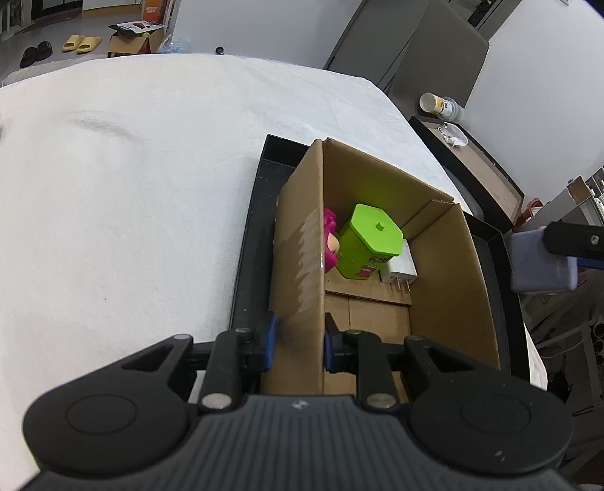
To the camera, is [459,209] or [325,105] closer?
[459,209]

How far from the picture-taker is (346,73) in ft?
4.239

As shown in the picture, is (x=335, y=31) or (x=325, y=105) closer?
(x=325, y=105)

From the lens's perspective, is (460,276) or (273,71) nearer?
(460,276)

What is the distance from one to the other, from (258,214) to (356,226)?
3.69 inches

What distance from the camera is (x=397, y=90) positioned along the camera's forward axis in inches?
25.92

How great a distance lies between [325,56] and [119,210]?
163.9 cm

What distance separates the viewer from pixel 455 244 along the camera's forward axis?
23.1cm

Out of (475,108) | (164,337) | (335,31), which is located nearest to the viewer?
(164,337)

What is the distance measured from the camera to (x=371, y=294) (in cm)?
25.4

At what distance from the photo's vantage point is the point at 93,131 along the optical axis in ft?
0.786

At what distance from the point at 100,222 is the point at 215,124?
0.618 ft

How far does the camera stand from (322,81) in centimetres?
48.6

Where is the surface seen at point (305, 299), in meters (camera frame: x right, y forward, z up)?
(0.003, 0.146, -0.025)

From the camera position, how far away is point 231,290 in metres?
0.217

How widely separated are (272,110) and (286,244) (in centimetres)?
26.4

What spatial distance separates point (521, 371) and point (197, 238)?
458 millimetres

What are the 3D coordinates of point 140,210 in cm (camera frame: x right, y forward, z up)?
(-14.4, 22.0, 3.8)

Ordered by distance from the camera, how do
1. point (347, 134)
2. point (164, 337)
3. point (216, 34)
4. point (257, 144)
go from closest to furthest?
point (164, 337) < point (257, 144) < point (347, 134) < point (216, 34)

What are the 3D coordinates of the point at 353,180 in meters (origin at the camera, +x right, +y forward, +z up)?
(0.043, 0.225, 0.059)

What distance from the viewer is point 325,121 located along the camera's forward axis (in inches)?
15.95

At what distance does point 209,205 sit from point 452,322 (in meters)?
0.243

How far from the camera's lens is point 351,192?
0.773 ft
